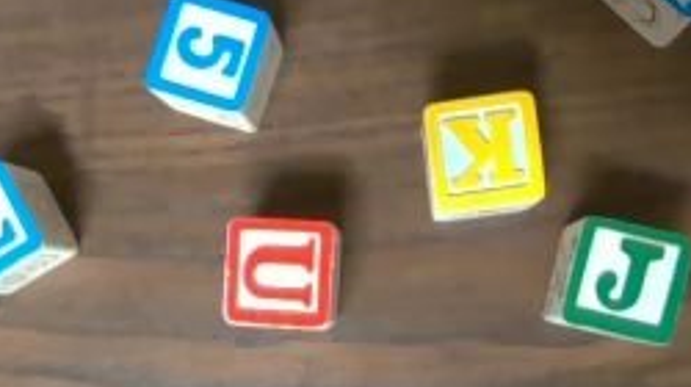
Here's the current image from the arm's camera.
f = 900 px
The estimated width of the yellow cube seen at x=482, y=128 is 3.1 cm.
The distance from the camera to the yellow cube seen at x=482, y=128 is 24.4 cm.
